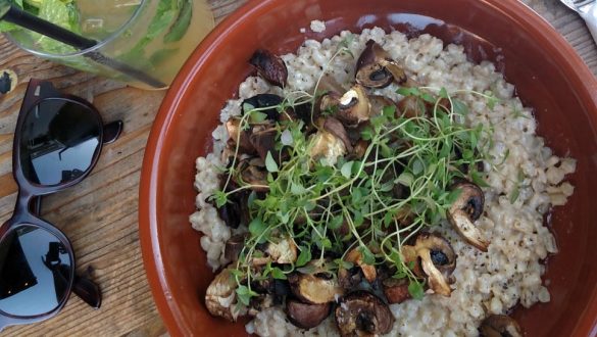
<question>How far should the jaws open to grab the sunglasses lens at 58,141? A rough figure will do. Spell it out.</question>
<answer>two inches</answer>
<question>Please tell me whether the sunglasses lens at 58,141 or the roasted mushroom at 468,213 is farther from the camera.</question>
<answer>the sunglasses lens</answer>
